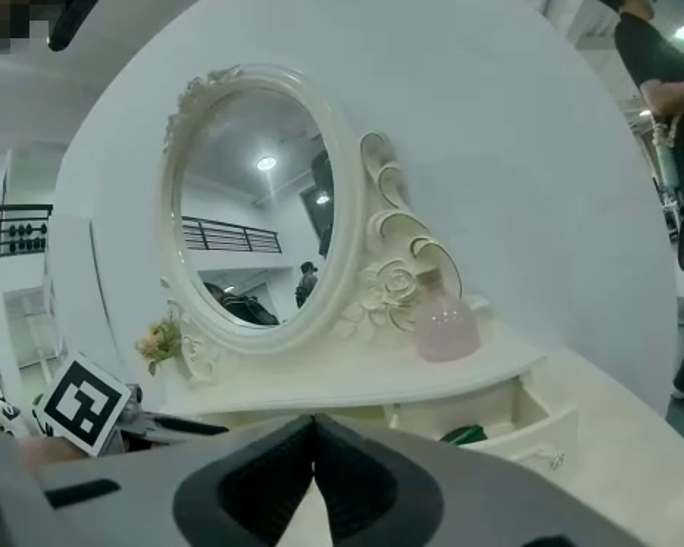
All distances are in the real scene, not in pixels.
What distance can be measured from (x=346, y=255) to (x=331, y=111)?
24.5 centimetres

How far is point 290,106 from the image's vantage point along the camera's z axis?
39.1 cm

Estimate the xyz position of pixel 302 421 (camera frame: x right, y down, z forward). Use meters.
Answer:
(-0.017, 0.067, 0.086)

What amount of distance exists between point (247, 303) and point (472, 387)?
449 millimetres

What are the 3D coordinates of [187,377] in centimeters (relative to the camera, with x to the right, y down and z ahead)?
(-44.0, 28.8, 49.7)

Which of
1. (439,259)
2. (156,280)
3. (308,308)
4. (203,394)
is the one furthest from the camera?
(156,280)

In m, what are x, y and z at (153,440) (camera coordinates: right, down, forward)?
(-0.160, 0.140, 0.116)

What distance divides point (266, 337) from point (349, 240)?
236 mm

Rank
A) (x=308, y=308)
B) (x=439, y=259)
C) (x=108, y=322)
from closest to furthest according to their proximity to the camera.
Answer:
(x=439, y=259) → (x=308, y=308) → (x=108, y=322)

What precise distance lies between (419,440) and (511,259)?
1.123ft

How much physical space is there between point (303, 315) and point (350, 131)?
309mm

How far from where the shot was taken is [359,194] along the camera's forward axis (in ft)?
1.08

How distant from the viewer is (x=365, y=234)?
0.33m

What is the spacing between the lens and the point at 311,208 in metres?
0.41

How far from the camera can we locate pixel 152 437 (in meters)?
0.12

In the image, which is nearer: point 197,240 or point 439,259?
point 439,259

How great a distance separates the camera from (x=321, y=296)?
0.35 m

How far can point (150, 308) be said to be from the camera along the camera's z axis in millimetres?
519

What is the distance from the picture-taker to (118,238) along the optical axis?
561 millimetres

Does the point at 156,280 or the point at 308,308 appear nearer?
the point at 308,308

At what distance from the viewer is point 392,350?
331mm

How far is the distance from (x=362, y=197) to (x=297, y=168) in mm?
172
